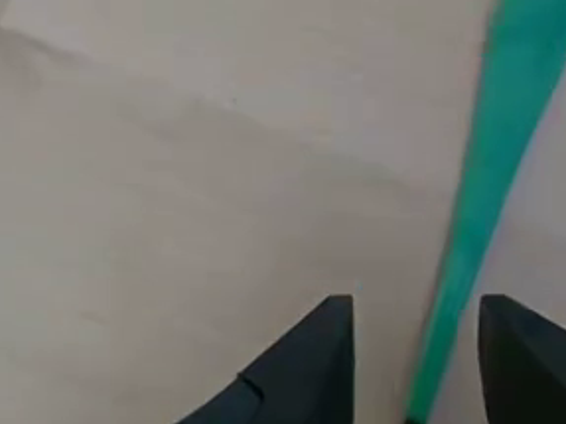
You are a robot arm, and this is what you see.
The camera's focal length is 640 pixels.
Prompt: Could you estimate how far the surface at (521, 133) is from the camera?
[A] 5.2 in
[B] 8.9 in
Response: A

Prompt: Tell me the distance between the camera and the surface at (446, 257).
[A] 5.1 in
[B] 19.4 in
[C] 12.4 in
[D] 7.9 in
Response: A

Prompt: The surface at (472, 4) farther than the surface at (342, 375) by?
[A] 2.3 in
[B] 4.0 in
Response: A

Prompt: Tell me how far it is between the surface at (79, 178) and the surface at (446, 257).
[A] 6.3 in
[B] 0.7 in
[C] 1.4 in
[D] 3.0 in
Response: D

